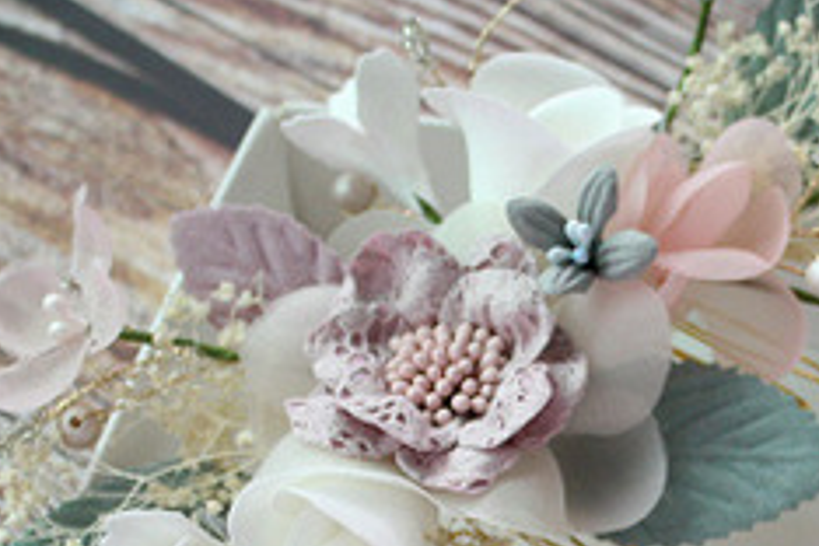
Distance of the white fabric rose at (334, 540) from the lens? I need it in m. Roughly 0.356 m
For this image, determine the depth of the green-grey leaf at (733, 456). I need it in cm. Roughly 37.5 cm
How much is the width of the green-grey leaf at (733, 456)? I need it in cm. Roughly 2.4 cm
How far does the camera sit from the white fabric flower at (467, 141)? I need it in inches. Roughly 14.9 in
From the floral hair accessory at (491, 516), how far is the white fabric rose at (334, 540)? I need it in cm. Roughly 2.0 cm
